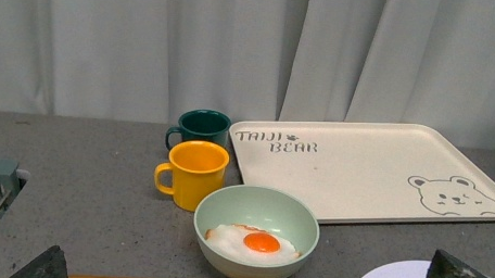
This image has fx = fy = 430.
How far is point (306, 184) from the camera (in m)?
0.637
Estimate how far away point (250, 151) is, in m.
0.709
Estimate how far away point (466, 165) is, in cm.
70.0
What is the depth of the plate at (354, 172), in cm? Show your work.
True span ≈ 38.4 cm
Edge pixels: (241, 172), (484, 172)
Span in the image = 484 - 241 = 243 px
Depth = focal length * true span / span in the image = 430 * 38.4 / 243 = 68.0 cm
